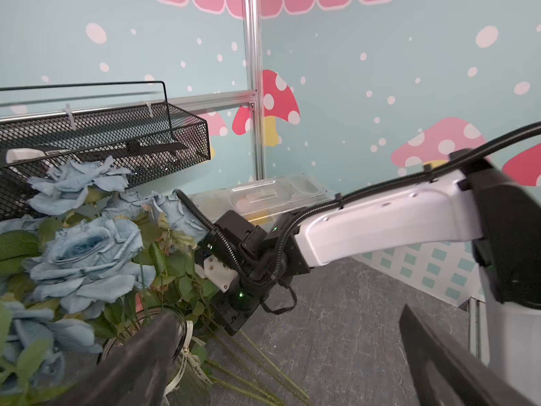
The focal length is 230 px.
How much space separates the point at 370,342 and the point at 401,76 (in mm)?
562

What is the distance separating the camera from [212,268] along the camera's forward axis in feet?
1.202

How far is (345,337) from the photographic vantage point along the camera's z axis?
1.653 feet

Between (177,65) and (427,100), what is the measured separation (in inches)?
23.70

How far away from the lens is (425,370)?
78 millimetres

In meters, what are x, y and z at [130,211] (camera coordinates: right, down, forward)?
(-0.187, 0.011, 0.321)

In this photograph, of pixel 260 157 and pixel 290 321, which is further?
pixel 260 157

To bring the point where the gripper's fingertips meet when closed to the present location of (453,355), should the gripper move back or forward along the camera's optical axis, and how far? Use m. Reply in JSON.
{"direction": "back", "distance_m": 0.033}

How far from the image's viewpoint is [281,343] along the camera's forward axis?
0.502 metres

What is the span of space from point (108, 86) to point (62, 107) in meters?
0.090

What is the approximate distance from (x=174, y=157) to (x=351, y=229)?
389 millimetres

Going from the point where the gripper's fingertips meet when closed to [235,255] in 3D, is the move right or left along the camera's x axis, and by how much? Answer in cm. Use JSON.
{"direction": "left", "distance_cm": 5.5}

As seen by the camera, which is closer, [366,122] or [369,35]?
[369,35]

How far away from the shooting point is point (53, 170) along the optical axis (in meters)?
0.276

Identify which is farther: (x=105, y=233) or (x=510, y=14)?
(x=510, y=14)

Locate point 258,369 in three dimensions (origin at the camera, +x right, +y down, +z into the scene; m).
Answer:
(-0.022, 0.311, 0.464)

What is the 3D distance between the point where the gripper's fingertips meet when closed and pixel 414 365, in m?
0.049

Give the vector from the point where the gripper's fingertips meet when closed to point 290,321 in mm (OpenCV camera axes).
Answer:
(42, 215, 448)

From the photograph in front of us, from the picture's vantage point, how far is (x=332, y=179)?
71.2 centimetres

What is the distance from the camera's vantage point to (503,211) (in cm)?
15.7

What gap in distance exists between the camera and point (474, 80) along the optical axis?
40.9 cm

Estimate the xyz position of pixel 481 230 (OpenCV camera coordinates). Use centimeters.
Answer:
(17.2, 2.1, 17.2)

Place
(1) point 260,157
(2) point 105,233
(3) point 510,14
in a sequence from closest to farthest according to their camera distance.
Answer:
1. (2) point 105,233
2. (3) point 510,14
3. (1) point 260,157

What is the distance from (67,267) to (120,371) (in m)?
0.204

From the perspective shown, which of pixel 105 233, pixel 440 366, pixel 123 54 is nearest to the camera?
pixel 440 366

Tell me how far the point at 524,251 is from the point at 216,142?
2.344ft

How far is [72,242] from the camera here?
0.234 m
